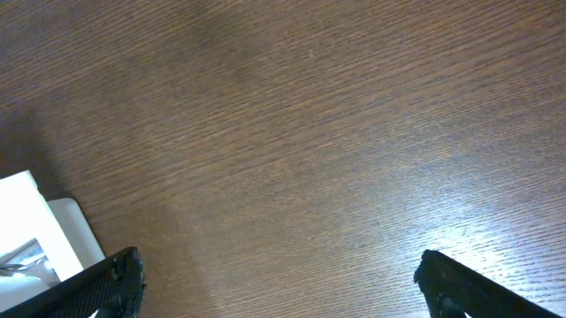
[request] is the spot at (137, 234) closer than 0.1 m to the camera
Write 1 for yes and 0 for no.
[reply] 0
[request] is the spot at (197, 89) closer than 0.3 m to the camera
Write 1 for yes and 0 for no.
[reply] 1
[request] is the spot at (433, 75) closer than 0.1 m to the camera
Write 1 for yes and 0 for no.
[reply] 0
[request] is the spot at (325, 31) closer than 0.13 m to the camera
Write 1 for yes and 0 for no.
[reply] 0
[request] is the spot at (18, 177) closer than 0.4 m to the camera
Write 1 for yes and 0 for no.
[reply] 1
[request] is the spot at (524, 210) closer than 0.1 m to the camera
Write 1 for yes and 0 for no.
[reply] 0
